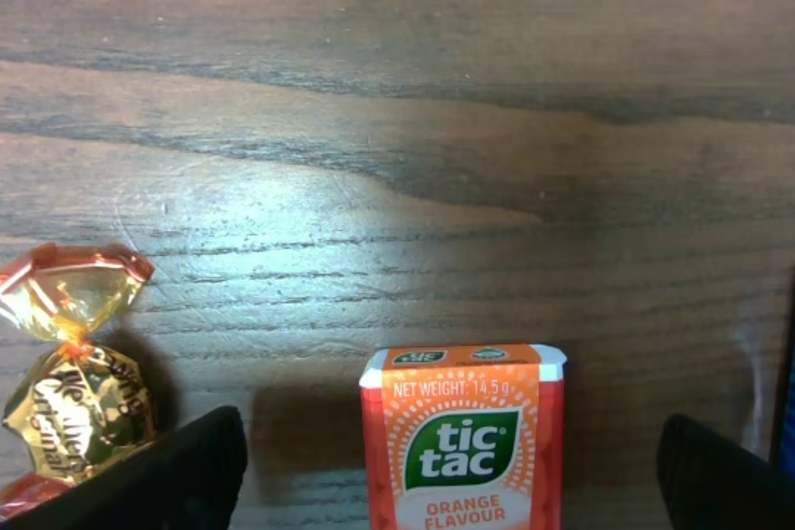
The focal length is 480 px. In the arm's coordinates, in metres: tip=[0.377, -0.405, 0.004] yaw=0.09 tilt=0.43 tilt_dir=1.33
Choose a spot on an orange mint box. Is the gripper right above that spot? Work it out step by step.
Orange mint box: pixel (463, 402)
Where the gripper would land: (443, 442)
Error right in the picture ≈ 0.002 m
Error up in the picture ≈ 0.012 m
Picture right, in the arm's axes = (cos(yaw), sin(yaw)) = (cos(0.09), sin(0.09)) = (0.996, 0.090)
Picture up, in the arm's axes = (-sin(yaw), cos(yaw)) = (-0.090, 0.996)
Move = error right × picture right + error up × picture up = 0.002 × (0.996, 0.090) + 0.012 × (-0.090, 0.996) = (0.001, 0.012) m
Target = tip + move = (0.377, -0.405) + (0.001, 0.012) = (0.378, -0.393) m
Length of the move = √(0.001² + 0.012²) = 0.012 m
Lined up (within 0.02 m)? 0.012 < 0.02, so yes
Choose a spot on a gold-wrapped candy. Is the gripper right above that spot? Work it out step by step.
Gold-wrapped candy: pixel (77, 411)
Where the gripper would land: (443, 442)
Error right in the picture ≈ -0.070 m
Error up in the picture ≈ 0.008 m
Picture right, in the arm's axes = (cos(yaw), sin(yaw)) = (cos(0.09), sin(0.09)) = (0.996, 0.090)
Picture up, in the arm's axes = (-sin(yaw), cos(yaw)) = (-0.090, 0.996)
Move = error right × picture right + error up × picture up = -0.070 × (0.996, 0.090) + 0.008 × (-0.090, 0.996) = (-0.070, 0.002) m
Target = tip + move = (0.377, -0.405) + (-0.070, 0.002) = (0.307, -0.403) m
Length of the move = √((-0.070)² + 0.002²) = 0.070 m
Lined up (within 0.02 m)? 0.070 ≥ 0.02, so no
